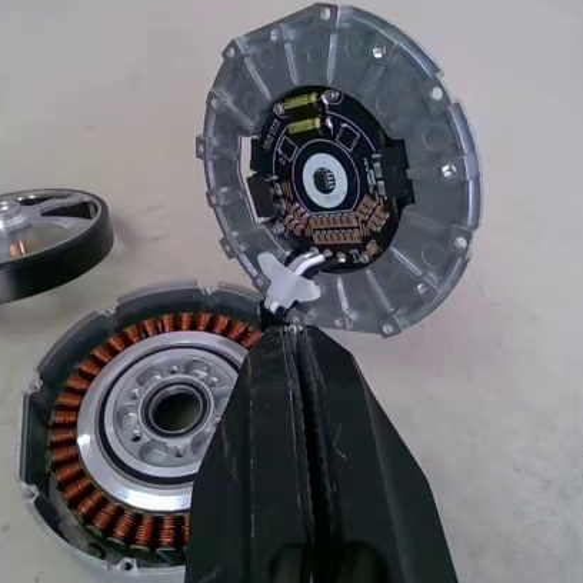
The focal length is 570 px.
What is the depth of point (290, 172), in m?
0.165
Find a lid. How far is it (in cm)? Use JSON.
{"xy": [339, 155], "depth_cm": 15.1}
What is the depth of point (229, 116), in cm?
16.9
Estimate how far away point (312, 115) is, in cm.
15.3
